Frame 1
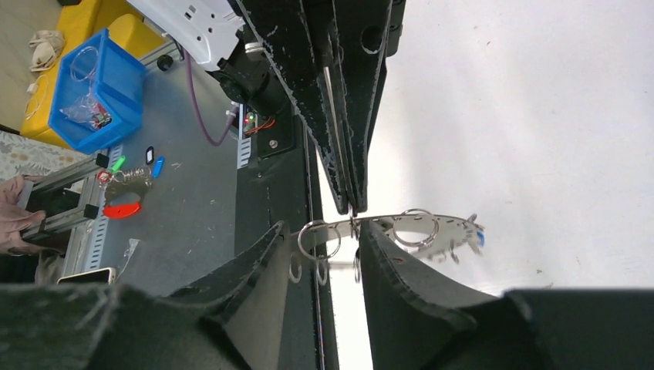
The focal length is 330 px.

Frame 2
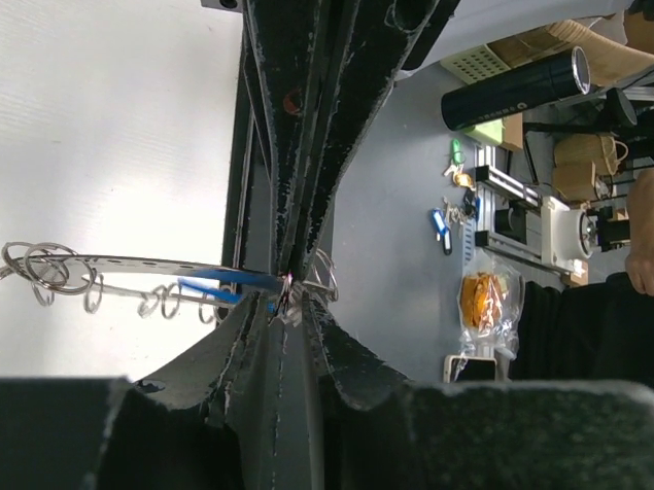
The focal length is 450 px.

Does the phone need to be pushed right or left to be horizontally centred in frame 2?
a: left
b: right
a
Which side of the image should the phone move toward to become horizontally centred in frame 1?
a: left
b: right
b
